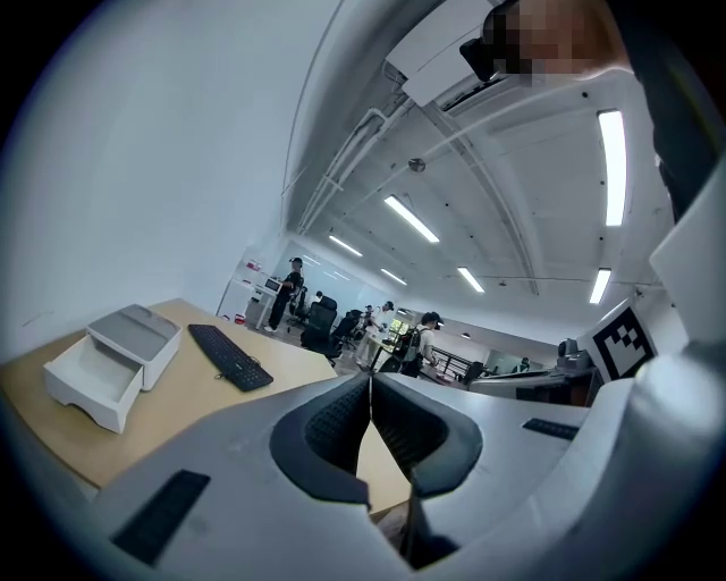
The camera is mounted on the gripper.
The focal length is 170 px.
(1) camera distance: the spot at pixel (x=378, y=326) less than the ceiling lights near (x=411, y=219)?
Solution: no
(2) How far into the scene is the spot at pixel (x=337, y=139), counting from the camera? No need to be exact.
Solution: 210 cm
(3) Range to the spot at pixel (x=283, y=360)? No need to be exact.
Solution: 77 cm
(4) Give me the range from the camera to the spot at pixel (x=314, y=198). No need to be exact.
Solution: 283 cm
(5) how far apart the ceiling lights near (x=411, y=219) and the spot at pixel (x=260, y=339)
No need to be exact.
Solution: 253 cm
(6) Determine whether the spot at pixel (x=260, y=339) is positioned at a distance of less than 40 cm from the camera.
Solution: no
